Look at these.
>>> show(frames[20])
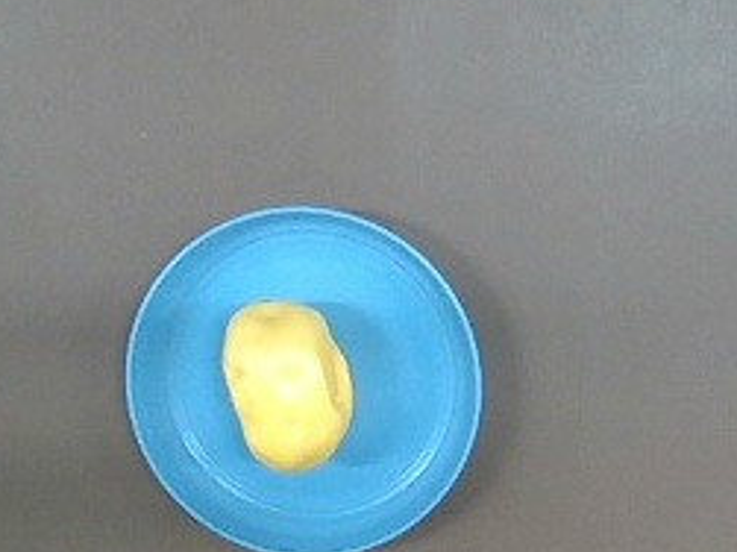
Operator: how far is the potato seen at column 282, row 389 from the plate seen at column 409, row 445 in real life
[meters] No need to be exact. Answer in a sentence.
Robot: Between the plate seen at column 409, row 445 and the potato seen at column 282, row 389, the distance is 0.09 m.
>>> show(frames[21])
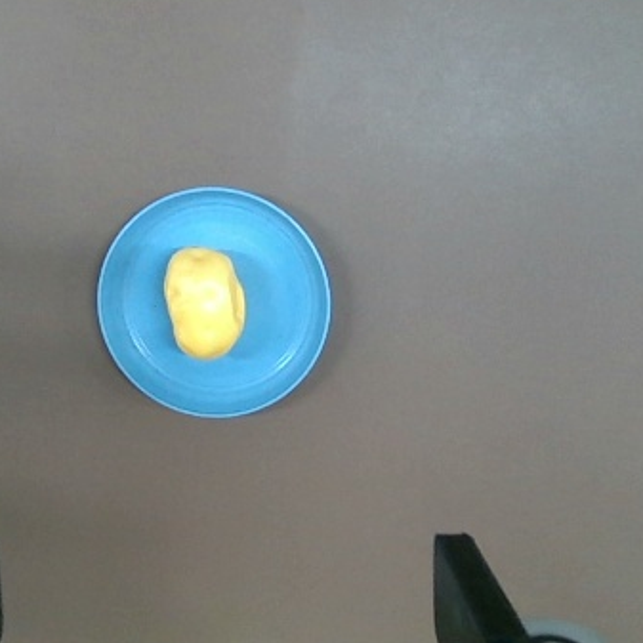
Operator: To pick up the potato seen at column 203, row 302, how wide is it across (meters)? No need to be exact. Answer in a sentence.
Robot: The true width of the potato seen at column 203, row 302 is 0.06 m.
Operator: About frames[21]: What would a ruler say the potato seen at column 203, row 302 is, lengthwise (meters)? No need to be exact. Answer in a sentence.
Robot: In real life, the potato seen at column 203, row 302 is about 0.09 m long.
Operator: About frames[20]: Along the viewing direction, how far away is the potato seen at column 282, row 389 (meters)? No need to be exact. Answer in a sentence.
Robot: Looking through the camera, the potato seen at column 282, row 389 is about 0.60 m away.
